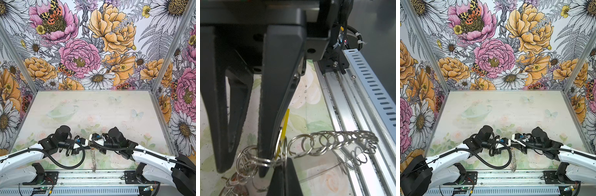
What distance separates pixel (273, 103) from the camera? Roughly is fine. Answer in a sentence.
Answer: From the viewpoint of this photo, pixel (273, 103) is 7 centimetres away.
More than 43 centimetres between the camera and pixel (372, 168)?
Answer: No.
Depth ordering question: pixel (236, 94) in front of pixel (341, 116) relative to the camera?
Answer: Yes.
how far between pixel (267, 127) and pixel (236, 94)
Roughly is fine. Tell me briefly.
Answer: The distance of pixel (267, 127) from pixel (236, 94) is about 5 centimetres.
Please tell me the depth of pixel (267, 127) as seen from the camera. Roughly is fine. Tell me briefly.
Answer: The picture puts pixel (267, 127) at a depth of 7 centimetres.
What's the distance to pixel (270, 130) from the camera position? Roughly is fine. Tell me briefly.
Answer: Pixel (270, 130) is at a depth of 7 centimetres.
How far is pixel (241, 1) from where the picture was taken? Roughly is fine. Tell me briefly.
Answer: Measured from the camera, pixel (241, 1) is 6 centimetres away.
